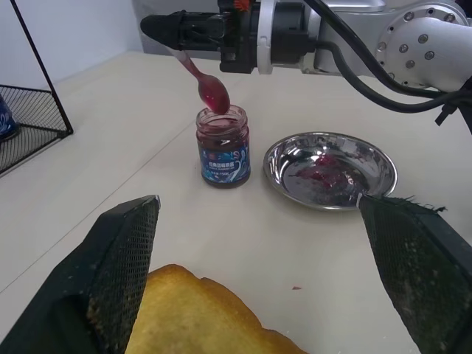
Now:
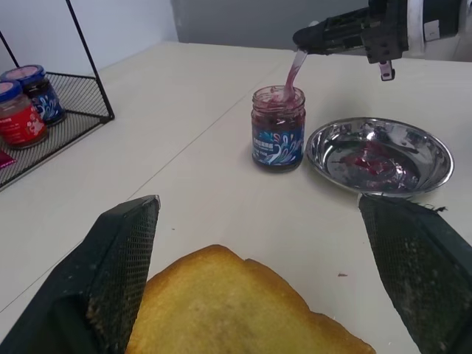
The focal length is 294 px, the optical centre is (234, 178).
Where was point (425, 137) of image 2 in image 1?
[372, 150]
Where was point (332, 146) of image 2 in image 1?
[288, 160]
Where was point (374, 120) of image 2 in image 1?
[326, 134]
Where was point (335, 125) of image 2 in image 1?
[290, 140]
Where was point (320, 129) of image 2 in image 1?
[276, 144]
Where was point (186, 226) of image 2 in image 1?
hidden
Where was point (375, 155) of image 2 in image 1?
[329, 168]
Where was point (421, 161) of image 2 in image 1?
[370, 174]
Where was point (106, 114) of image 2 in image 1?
[64, 129]
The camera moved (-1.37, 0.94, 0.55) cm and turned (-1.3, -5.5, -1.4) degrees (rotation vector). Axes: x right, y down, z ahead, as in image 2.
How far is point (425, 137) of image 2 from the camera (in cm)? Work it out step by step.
In image 1: (372, 150)
Lens distortion: small
Corrected for the turn = (372, 150) rotated by (1.3, 5.5, 1.4) degrees = (409, 146)
Disparity in x = 409 − 425 = -16 px
Pixels from centre = 409 − 234 = 175 px
Depth = (focal length × move right − pixels from centre × move ahead) ÷ disparity = (294 × (-1.37) − 175 × 0.55) ÷ (-16) = (-402.78 − 96.25) ÷ (-16) = -499.03 ÷ (-16) = 31.2 cm
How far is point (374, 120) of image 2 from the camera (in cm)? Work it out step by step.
In image 1: (326, 134)
Lens distortion: small
Corrected for the turn = (326, 134) rotated by (1.3, 5.5, 1.4) degrees = (360, 128)
Disparity in x = 360 − 374 = -14 px
Pixels from centre = 360 − 234 = 126 px
Depth = (focal length × move right − pixels from centre × move ahead) ÷ disparity = (294 × (-1.37) − 126 × 0.55) ÷ (-14) = (-402.78 − 69.3) ÷ (-14) = -472.08 ÷ (-14) = 33.7 cm
